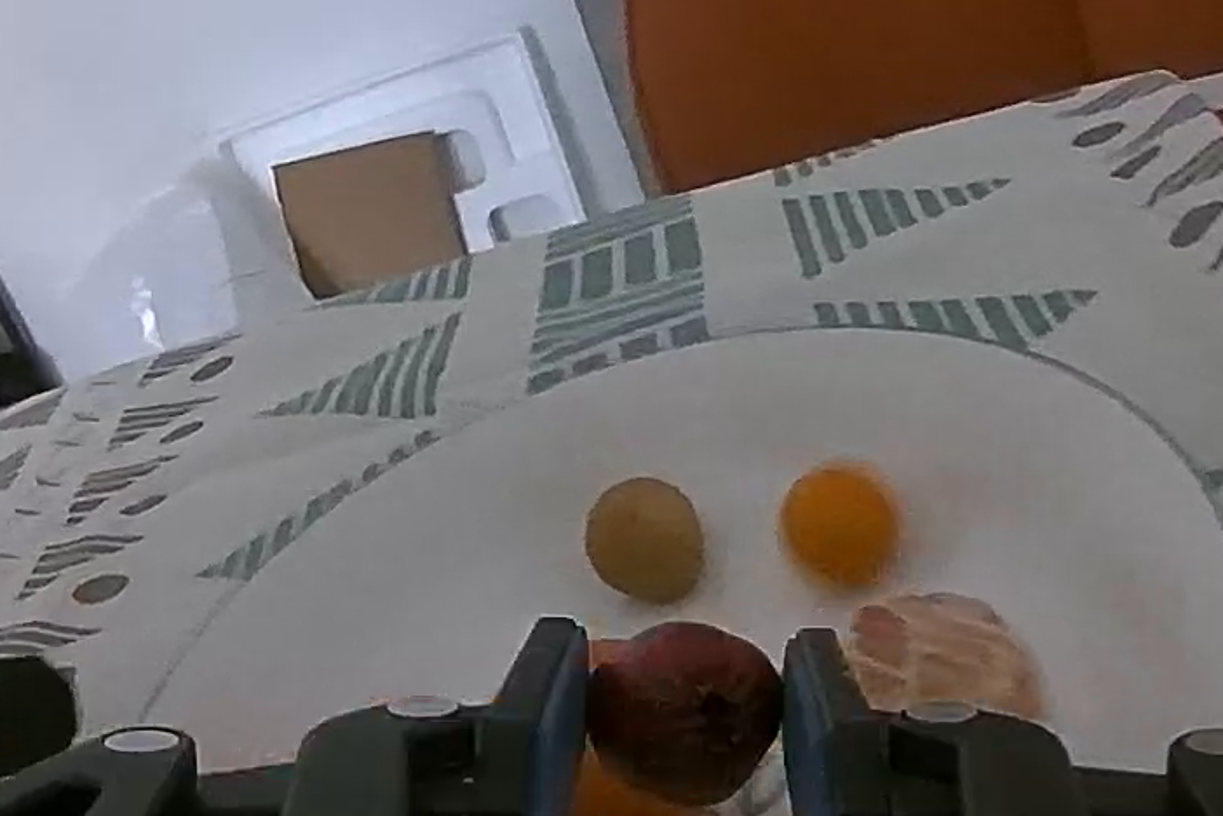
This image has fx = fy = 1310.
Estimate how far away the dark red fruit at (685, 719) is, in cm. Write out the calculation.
Physical size ≈ 1.9 cm
Edges: (685, 623), (685, 806)
Apparent size = 806 - 623 = 183 px
Depth = focal length * physical size / apparent size = 1310 * 1.9 / 183 = 13.6 cm
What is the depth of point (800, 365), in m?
0.289
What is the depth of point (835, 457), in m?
0.276
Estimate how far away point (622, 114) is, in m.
1.725
